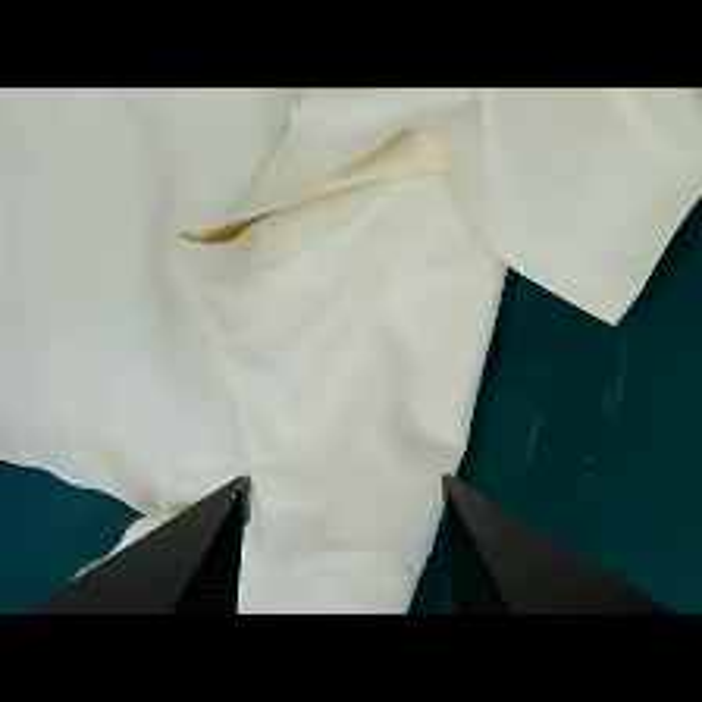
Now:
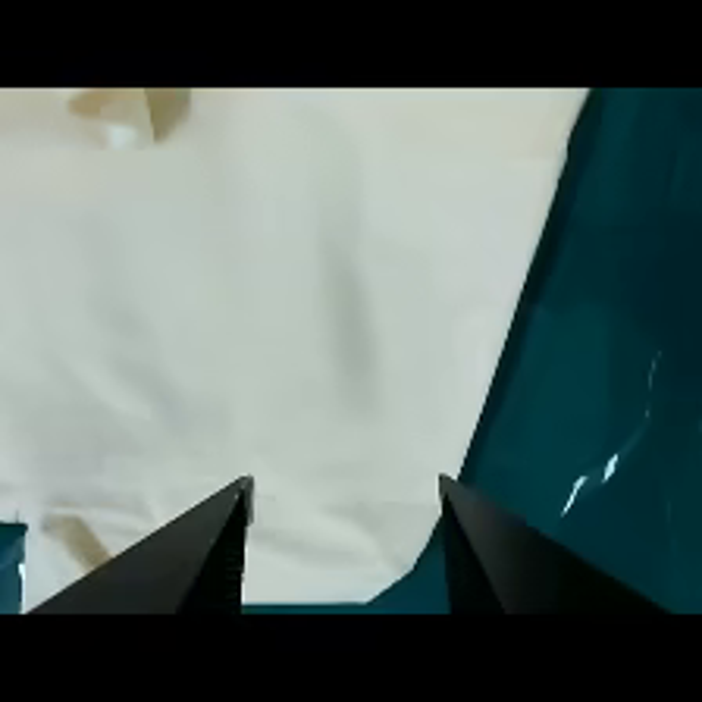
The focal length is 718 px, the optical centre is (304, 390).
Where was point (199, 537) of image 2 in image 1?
on the gripper
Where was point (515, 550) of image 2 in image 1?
on the gripper
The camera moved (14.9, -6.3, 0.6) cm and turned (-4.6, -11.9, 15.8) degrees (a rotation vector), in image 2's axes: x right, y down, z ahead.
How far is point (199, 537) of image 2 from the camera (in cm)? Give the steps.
Match in image 1: it moves with the camera, so can't triangulate
Depth ≈ 13.2 cm
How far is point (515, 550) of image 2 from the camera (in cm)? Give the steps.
Match in image 1: it moves with the camera, so can't triangulate
Depth ≈ 12.4 cm
